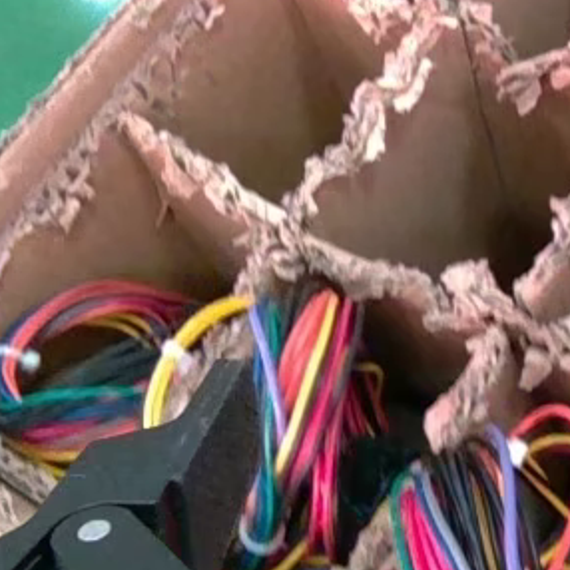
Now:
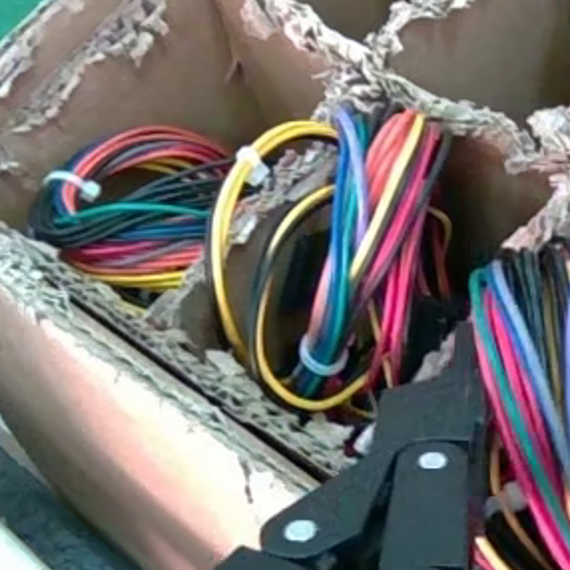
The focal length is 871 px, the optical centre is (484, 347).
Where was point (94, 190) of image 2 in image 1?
[34, 360]
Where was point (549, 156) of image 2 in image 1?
[462, 316]
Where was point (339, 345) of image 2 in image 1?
[275, 522]
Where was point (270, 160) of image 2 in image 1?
[194, 345]
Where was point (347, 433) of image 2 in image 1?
out of view
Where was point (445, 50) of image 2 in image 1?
[362, 196]
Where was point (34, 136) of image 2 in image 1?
out of view
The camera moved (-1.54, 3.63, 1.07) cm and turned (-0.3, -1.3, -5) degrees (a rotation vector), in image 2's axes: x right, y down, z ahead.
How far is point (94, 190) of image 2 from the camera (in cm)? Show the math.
Match in image 1: (34, 360)
Lens distortion: small
With the camera's turn undone = (34, 360) rotated by (0.3, 1.3, 5) degrees = (59, 317)
Shift in y = 317 - 190 = 127 px
Pixels from centre = 317 - 347 = -30 px
Depth = (focal length · move down - pixels from centre · move ahead) / shift = (871 · 3.63 - (-30) · 1.07) / 127 = (3161.73 - (-32.1)) / 127 = 3193.83 / 127 = 25.1 cm
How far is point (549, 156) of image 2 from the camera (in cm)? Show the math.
Match in image 1: (462, 316)
Lens distortion: small
With the camera's turn undone = (462, 316) rotated by (0.3, 1.3, 5) degrees = (485, 311)
Shift in y = 311 - 156 = 155 px
Pixels from centre = 311 - 347 = -36 px
Depth = (focal length · move down - pixels from centre · move ahead) / shift = (871 · 3.63 - (-36) · 1.07) / 155 = (3161.73 - (-38.52)) / 155 = 3200.25 / 155 = 20.6 cm
